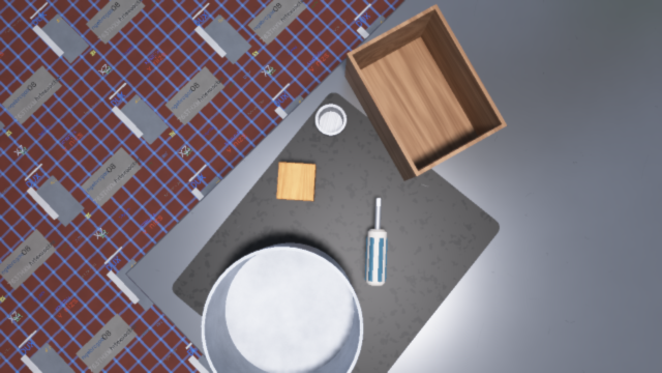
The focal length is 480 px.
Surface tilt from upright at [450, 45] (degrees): 1
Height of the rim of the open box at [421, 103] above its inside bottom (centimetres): 8.6
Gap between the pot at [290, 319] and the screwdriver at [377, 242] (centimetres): 1.8
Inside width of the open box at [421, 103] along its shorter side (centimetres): 10.6
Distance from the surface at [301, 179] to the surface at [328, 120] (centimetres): 9.4
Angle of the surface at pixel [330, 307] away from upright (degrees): 90
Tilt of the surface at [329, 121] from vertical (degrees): 90
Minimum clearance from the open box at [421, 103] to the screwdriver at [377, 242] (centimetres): 3.8
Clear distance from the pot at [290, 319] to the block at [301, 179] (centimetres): 5.3
